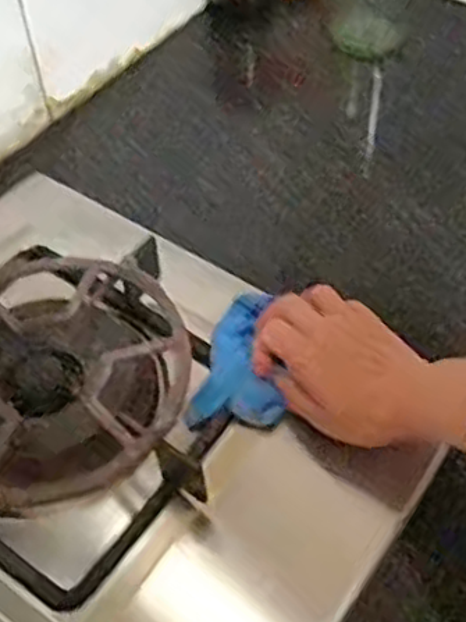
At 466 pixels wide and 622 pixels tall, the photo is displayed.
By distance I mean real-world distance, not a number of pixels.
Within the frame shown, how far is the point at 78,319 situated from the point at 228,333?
0.106m

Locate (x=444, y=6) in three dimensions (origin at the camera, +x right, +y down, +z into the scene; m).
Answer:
(0.228, -0.327, 0.873)

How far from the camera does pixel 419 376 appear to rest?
0.513 meters

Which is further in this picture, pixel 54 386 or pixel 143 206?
pixel 143 206

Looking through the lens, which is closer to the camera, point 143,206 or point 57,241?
point 57,241

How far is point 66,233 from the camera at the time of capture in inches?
27.05

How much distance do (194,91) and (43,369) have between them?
45.2 cm

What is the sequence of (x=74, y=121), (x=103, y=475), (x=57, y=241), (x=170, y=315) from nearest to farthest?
(x=103, y=475)
(x=170, y=315)
(x=57, y=241)
(x=74, y=121)

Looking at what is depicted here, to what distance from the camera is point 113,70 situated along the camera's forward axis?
2.717ft

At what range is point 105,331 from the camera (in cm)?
58.4

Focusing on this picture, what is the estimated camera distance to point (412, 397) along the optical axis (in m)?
0.497

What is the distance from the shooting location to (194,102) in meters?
0.917

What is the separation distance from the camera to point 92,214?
0.698m

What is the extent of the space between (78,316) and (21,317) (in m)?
0.037

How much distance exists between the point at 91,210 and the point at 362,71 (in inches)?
13.54

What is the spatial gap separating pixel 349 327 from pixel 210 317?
0.128 metres

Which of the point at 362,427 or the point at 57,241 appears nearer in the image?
the point at 362,427

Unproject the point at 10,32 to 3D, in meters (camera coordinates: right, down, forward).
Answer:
(-0.190, -0.237, 0.708)

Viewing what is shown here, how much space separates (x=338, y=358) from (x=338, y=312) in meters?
0.046

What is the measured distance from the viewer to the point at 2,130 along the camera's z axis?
75.1cm

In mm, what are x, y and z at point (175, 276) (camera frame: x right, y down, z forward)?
(-44, -27, 649)

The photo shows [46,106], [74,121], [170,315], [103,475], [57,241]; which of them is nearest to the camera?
[103,475]

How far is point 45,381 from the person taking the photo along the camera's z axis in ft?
1.866
